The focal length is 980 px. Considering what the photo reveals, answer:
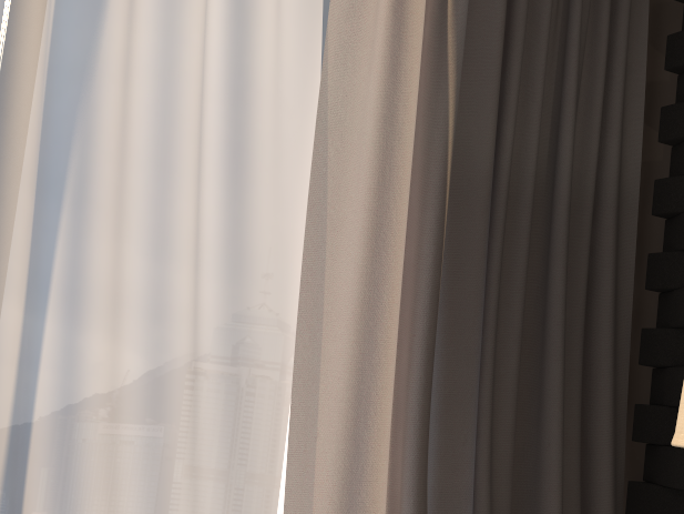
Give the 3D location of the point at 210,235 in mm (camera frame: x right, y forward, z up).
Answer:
(-284, 2133, 44)

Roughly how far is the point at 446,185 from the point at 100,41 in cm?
82

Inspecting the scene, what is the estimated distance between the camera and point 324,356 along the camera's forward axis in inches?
85.7

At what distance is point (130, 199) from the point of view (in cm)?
203

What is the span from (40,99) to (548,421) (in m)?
1.36

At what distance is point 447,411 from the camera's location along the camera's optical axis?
7.50 feet

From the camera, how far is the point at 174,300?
2.02 metres

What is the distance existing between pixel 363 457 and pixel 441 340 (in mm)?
356

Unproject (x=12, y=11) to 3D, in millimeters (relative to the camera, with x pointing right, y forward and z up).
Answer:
(-615, 1894, 457)

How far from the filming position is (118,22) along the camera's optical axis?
6.53 feet

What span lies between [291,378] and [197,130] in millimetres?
571

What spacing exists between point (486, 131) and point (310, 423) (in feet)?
2.73

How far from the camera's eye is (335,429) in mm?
2183

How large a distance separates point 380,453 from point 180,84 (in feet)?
2.94

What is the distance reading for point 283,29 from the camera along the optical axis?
87.5 inches

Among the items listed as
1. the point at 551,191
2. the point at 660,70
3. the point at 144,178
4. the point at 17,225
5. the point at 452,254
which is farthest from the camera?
the point at 660,70

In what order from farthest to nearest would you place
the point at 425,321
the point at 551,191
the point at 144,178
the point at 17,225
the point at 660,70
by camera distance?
the point at 660,70
the point at 551,191
the point at 425,321
the point at 144,178
the point at 17,225

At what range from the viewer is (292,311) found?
218 cm

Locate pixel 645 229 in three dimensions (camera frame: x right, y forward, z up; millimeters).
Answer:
(856, 2715, 78)

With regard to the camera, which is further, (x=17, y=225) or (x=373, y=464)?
(x=373, y=464)

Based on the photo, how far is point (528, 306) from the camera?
2524 mm

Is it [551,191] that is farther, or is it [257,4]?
[551,191]

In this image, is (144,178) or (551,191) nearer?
(144,178)
